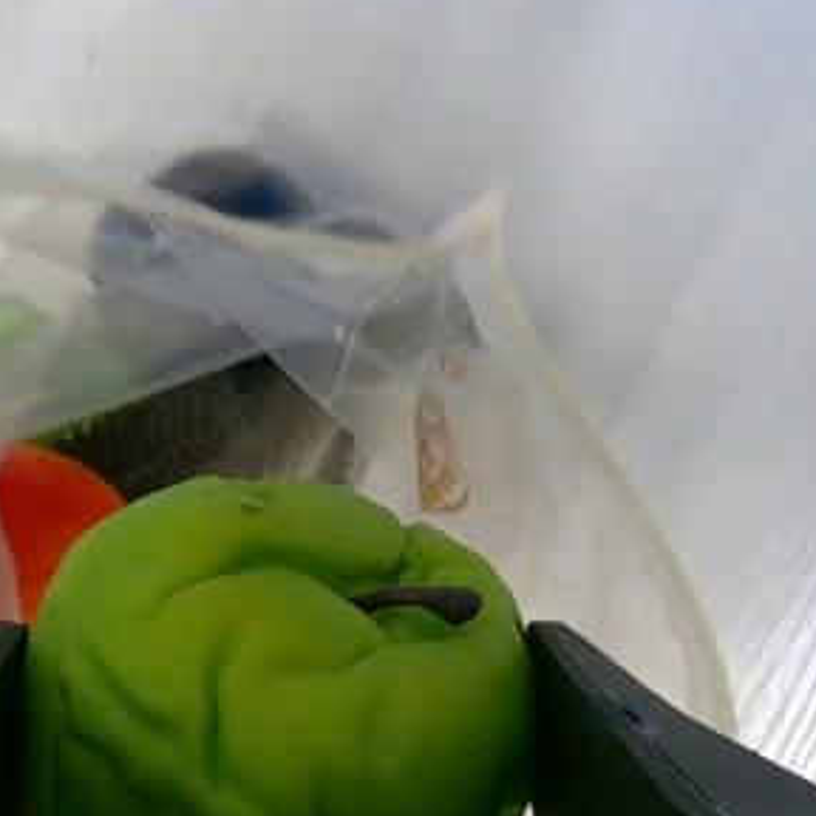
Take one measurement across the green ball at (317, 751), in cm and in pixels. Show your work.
Real size ≈ 5.8 cm
Edge pixels: (27, 744), (531, 757)
Size in the image = √((531 - 27)² + (757 - 744)²) = 504 px
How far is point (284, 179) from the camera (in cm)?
31.5
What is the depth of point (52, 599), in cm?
13.5
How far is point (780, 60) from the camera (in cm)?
28.2
